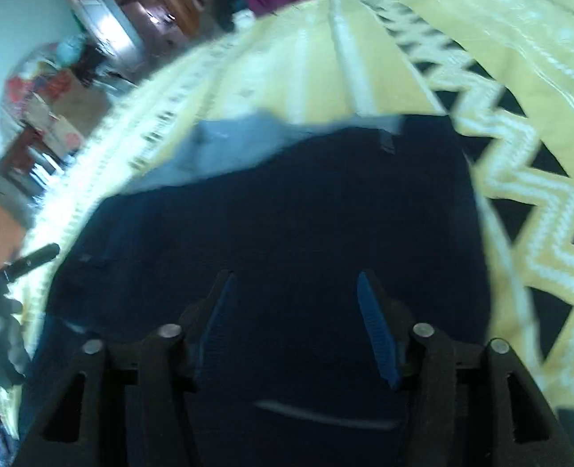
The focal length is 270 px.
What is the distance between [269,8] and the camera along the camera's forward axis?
0.996m

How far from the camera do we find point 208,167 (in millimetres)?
314

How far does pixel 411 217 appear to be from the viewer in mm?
159

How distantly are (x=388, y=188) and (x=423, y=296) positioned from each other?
0.081m

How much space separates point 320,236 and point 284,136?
159 mm

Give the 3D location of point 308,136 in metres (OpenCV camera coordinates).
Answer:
(0.022, -0.099, 0.267)

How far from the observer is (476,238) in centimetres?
13.6

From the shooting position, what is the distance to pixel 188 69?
2.530 ft

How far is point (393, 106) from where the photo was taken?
246 millimetres

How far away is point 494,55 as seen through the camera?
0.686 feet

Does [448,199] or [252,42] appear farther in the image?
[252,42]

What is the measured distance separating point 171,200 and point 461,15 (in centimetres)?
55.2

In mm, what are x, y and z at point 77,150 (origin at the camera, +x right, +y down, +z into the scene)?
(-1341, -493, 1302)

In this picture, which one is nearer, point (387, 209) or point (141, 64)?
point (387, 209)

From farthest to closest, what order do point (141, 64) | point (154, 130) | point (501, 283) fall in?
point (141, 64) > point (154, 130) > point (501, 283)

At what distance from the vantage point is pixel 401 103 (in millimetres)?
243

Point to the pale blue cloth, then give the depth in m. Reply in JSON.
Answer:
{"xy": [232, 142], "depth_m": 0.331}

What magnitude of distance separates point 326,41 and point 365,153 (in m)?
0.357
